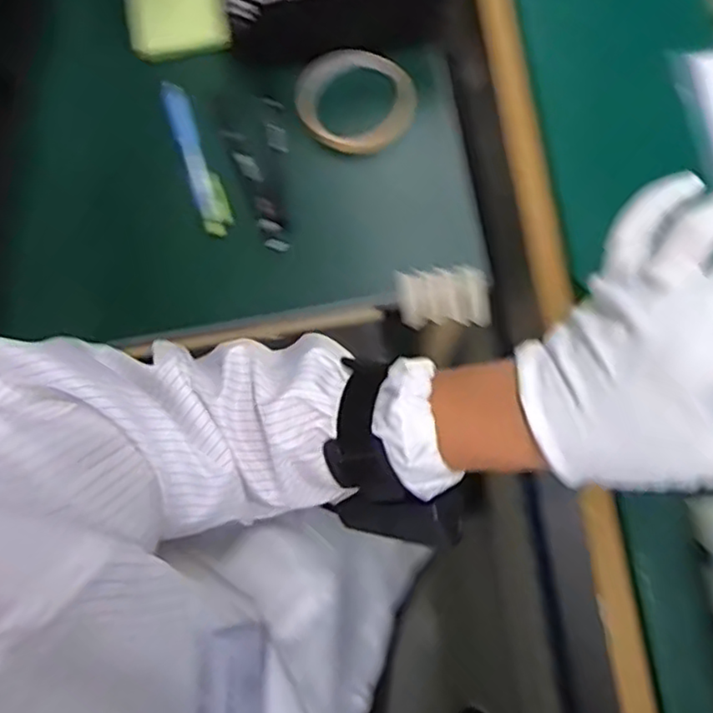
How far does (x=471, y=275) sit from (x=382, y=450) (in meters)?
0.214

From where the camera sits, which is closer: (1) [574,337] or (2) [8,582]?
(2) [8,582]

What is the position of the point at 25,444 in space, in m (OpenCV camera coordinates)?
(-0.128, 0.034, 0.254)

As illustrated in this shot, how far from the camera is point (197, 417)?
339mm

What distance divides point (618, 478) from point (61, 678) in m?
0.232

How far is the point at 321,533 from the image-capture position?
20.00 inches

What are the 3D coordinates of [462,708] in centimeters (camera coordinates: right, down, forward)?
(18.4, 60.7, 113.1)

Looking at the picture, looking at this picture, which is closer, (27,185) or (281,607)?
(281,607)

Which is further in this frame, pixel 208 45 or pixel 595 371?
pixel 208 45

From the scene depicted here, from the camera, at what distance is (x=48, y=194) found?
0.553 meters

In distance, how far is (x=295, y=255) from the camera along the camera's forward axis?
1.903ft

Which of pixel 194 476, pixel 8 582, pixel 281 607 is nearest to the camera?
pixel 8 582

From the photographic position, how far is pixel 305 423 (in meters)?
0.334

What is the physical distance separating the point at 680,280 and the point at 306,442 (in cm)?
18.9

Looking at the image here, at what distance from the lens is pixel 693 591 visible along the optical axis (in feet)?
1.297

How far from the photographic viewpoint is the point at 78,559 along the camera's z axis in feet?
0.705

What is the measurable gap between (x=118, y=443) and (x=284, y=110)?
0.347 m

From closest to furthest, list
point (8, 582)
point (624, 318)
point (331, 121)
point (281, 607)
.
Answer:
point (8, 582) → point (624, 318) → point (281, 607) → point (331, 121)

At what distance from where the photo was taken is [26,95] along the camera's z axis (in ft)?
1.809

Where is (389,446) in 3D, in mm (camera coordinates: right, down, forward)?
(16, 44, 319)

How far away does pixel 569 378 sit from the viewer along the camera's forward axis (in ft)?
0.960

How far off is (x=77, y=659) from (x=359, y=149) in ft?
1.392

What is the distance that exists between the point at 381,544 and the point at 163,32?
0.473m
